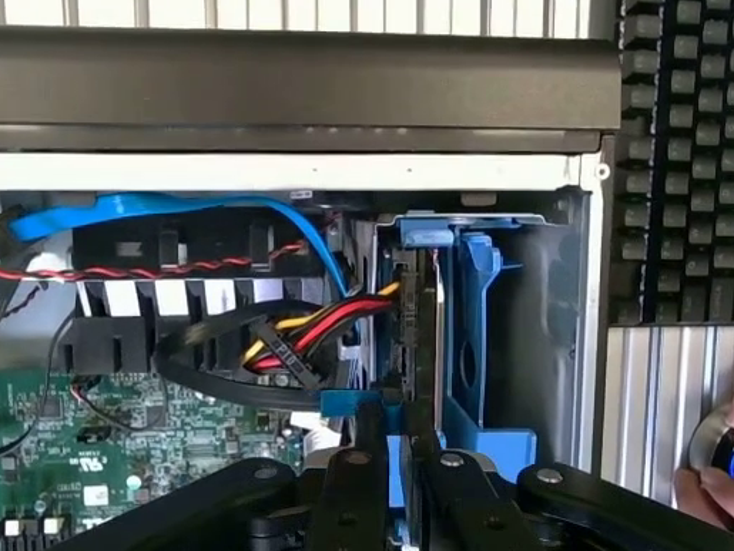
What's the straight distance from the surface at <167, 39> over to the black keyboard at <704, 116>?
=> 31.0 centimetres
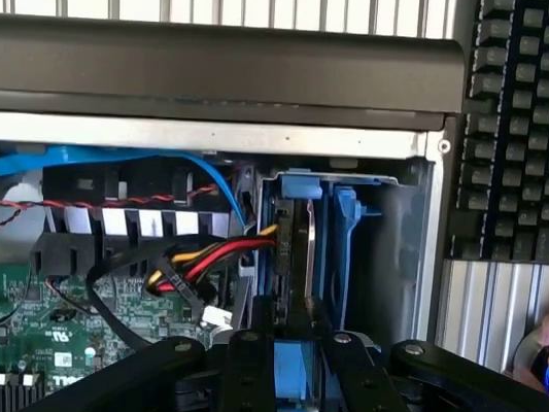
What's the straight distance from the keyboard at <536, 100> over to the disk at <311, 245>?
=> 23.7 centimetres
